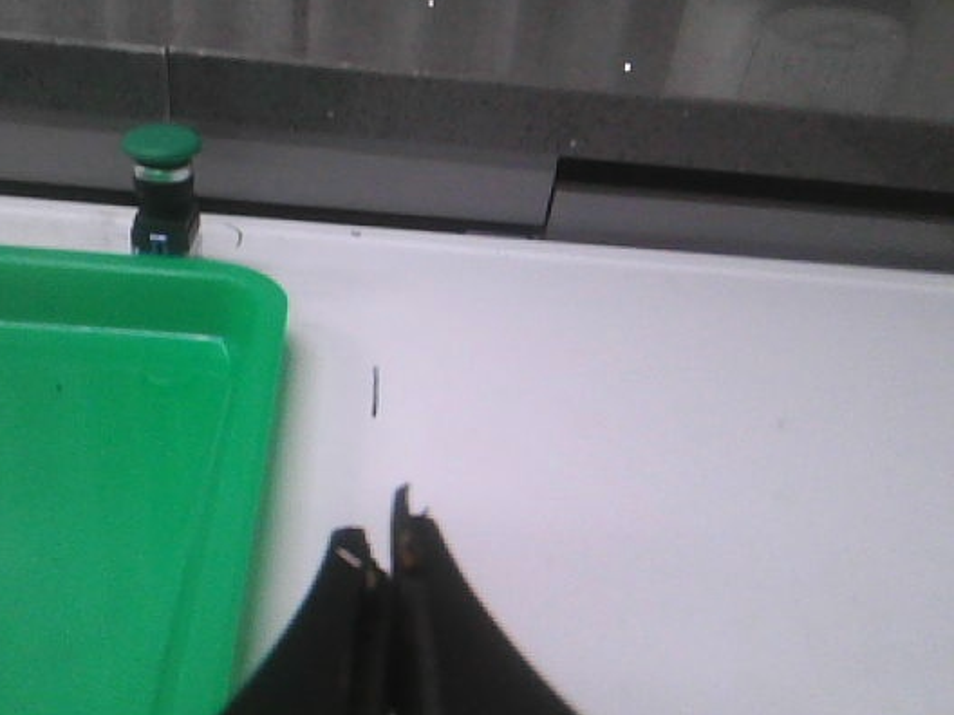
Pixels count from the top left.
Prompt: Where's the green button relative to you, gripper frame, all three ways in mm? Answer in JSON. Use signs: + is right and up and forward.
Response: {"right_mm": -104, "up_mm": 13, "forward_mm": 330}

Prompt: Guess how far the green tray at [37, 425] is from the lens. Give it in mm. Answer in JSON.
Response: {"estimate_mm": 359}

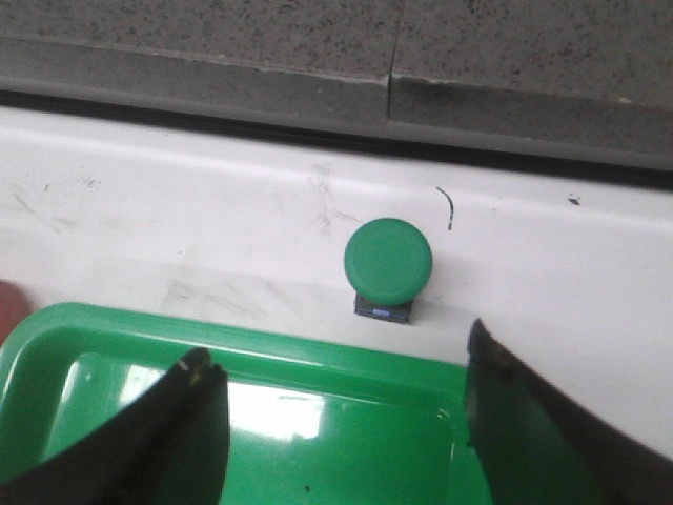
Prompt: Where's the green tray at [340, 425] relative to you, gripper frame, all three ways in mm? Answer in JSON. Count right and up and forward as positive.
Response: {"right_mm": 0, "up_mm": -115, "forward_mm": 122}

Prompt: Guess how far the green button is from the lens. Give it in mm. Answer in JSON.
Response: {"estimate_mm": 220}

